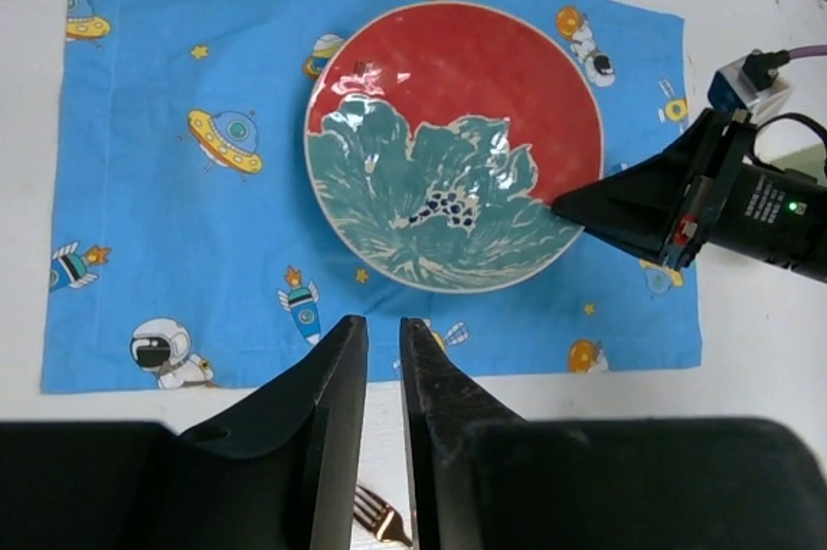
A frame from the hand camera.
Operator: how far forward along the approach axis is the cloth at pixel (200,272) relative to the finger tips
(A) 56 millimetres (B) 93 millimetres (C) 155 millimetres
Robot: (C) 155 millimetres
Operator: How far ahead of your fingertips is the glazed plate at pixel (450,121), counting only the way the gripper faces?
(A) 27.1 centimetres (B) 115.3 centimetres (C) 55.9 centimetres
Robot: (A) 27.1 centimetres
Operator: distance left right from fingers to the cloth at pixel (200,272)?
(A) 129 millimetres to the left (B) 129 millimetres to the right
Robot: (A) 129 millimetres to the left
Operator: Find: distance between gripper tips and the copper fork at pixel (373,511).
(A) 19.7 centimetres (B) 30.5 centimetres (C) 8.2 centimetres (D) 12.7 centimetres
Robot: (B) 30.5 centimetres
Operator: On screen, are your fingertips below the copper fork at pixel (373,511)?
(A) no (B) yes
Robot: (A) no
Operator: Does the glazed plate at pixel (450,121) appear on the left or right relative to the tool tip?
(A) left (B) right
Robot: (B) right
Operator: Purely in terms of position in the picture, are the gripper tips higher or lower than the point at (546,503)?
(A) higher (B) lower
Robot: (A) higher
